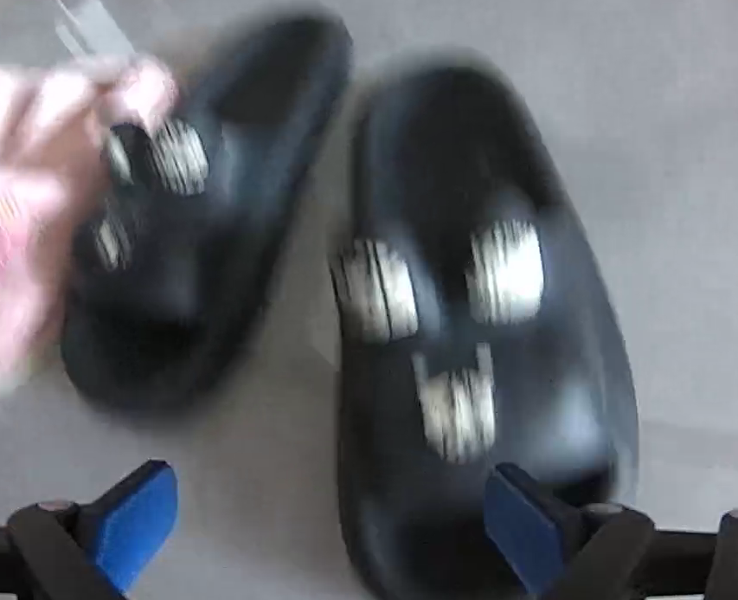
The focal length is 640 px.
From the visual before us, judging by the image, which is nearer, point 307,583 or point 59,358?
point 307,583

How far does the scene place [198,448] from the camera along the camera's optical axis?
10.90 inches

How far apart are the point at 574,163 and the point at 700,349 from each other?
112 mm

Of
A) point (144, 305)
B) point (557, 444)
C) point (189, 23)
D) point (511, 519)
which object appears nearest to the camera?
point (511, 519)

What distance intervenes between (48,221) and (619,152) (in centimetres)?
30.7

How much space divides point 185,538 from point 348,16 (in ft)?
1.106

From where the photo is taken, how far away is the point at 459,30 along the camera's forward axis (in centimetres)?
37.1

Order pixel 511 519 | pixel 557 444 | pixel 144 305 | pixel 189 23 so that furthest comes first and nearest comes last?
pixel 189 23 → pixel 144 305 → pixel 557 444 → pixel 511 519

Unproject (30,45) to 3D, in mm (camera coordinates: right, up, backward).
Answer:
(-336, 259, -547)

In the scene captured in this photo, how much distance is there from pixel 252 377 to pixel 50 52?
43.3 cm

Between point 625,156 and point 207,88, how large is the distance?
0.749ft

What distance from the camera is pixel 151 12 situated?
495 mm

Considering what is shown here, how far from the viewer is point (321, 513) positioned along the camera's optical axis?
0.247 m

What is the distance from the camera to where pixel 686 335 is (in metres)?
0.244

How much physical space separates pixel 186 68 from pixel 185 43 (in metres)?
0.035

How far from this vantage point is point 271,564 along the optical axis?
0.791 feet

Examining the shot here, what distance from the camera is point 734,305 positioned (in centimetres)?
24.4

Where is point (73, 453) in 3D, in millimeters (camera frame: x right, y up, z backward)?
(-148, -76, -293)

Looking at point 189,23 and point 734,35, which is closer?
point 734,35

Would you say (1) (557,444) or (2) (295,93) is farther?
(2) (295,93)

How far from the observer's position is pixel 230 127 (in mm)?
313

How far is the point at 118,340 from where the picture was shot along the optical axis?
28.5cm

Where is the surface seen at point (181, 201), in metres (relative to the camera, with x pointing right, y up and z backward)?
(-0.085, 0.045, -0.281)
